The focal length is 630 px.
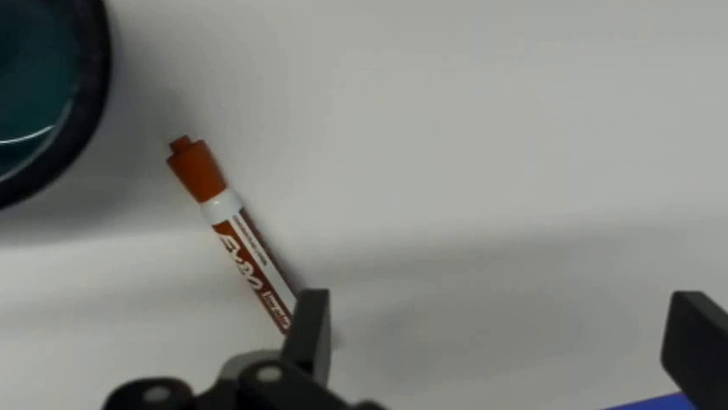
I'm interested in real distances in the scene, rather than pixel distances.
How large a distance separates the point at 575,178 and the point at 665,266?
0.088 meters

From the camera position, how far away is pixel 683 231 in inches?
14.56

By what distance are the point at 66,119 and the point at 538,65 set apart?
0.743ft

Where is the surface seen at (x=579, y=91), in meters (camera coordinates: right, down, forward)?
(0.114, -0.060, 0.333)

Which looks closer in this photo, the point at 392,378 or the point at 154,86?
the point at 154,86

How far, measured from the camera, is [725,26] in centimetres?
35.1

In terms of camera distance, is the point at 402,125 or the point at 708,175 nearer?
the point at 402,125

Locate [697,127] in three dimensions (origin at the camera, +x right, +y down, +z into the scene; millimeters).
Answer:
(191, -44, 359)

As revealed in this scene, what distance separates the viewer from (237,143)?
28.8 cm

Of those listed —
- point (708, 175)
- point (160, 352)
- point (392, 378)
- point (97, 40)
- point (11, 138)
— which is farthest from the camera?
point (708, 175)

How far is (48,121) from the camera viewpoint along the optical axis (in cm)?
24.8

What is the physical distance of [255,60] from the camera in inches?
11.17

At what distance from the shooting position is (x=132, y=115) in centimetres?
27.4

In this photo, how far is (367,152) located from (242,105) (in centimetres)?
6.3

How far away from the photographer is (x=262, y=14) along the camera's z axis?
0.281 m

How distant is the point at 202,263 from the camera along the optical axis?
0.293 meters

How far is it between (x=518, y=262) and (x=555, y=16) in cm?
12.9

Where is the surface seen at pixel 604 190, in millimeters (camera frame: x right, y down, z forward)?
(135, -8, 349)

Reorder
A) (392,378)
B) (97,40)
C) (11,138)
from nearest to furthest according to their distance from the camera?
(97,40) → (11,138) → (392,378)

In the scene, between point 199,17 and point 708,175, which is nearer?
point 199,17

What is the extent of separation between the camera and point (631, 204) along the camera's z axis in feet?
1.167

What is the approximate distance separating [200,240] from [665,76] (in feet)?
0.860

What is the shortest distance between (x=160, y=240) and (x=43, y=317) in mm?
60
